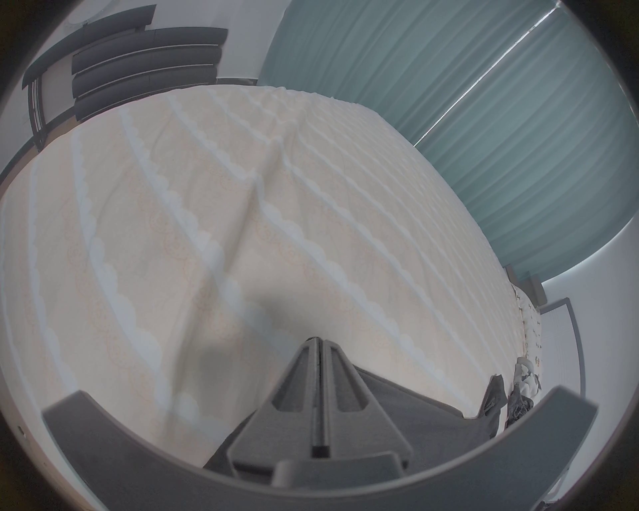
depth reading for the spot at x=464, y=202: 1050 mm
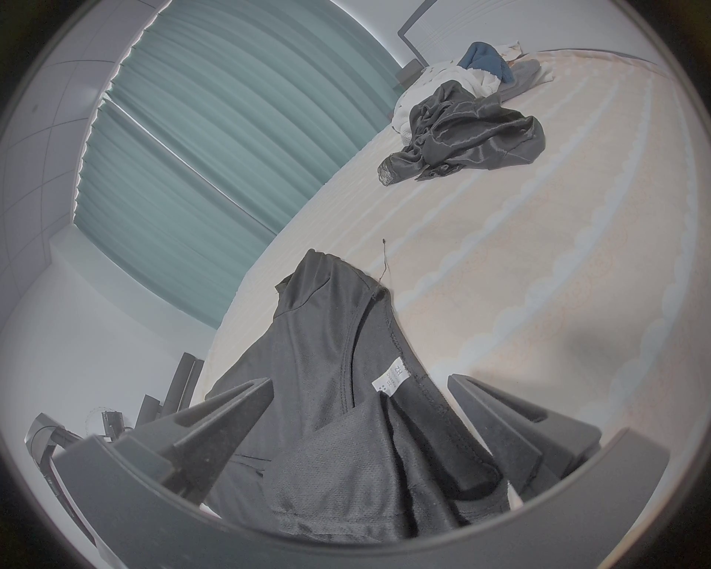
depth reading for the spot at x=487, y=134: 172 mm
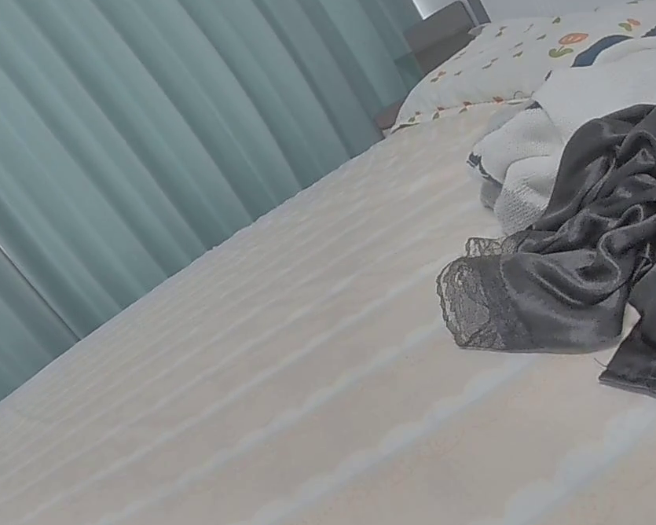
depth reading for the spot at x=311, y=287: 487 mm
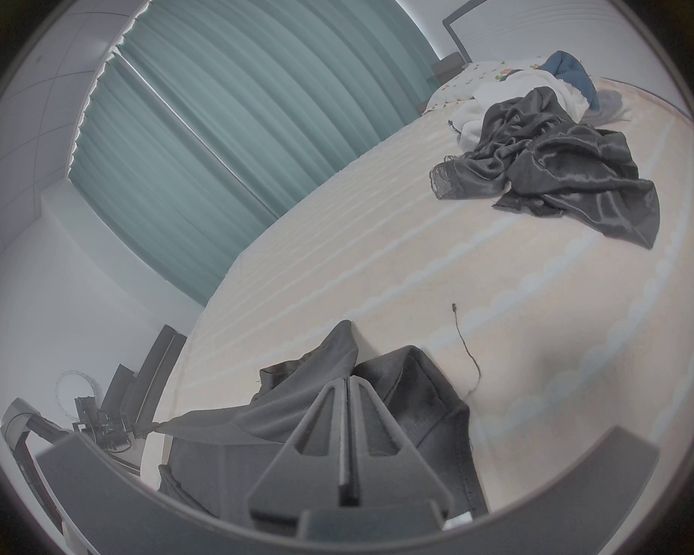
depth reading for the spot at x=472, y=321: 142 mm
